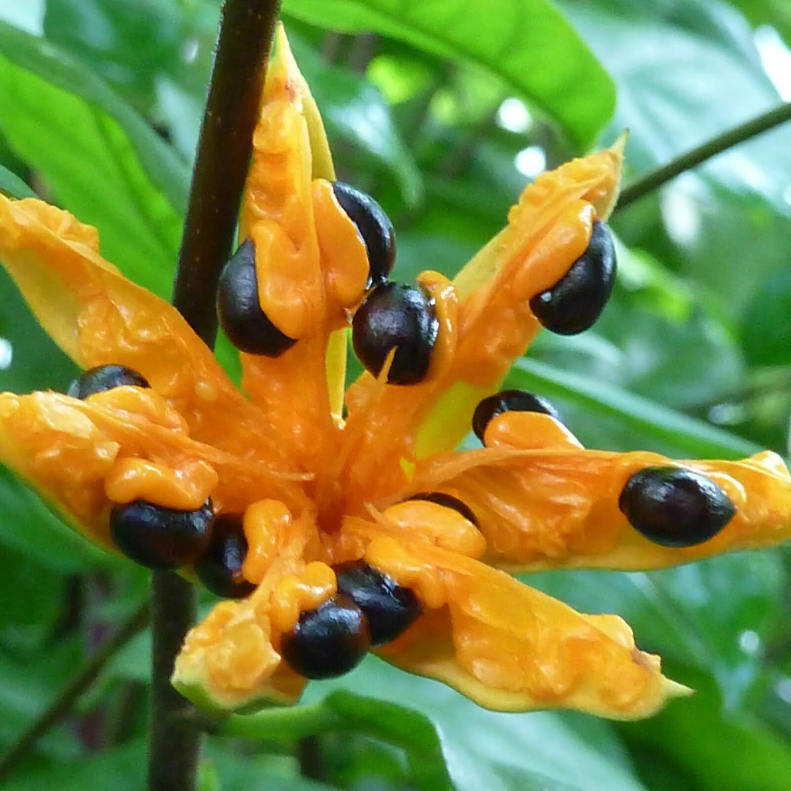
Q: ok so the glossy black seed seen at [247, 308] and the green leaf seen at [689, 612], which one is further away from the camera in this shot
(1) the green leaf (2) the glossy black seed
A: 1
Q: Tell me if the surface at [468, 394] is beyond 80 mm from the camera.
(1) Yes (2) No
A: 1
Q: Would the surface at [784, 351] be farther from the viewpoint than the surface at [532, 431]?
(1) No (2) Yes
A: 2
